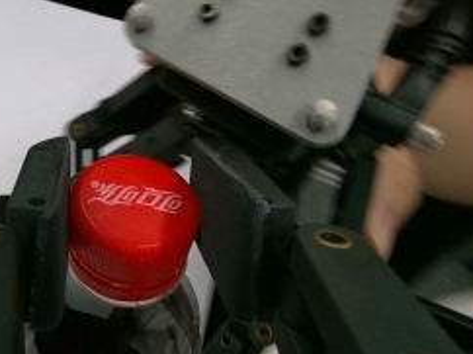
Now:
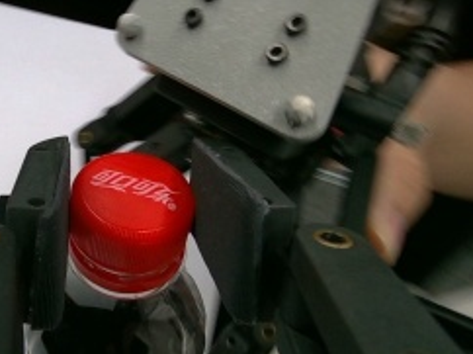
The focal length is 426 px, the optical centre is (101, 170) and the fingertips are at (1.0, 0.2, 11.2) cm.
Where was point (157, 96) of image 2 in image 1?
[156, 90]
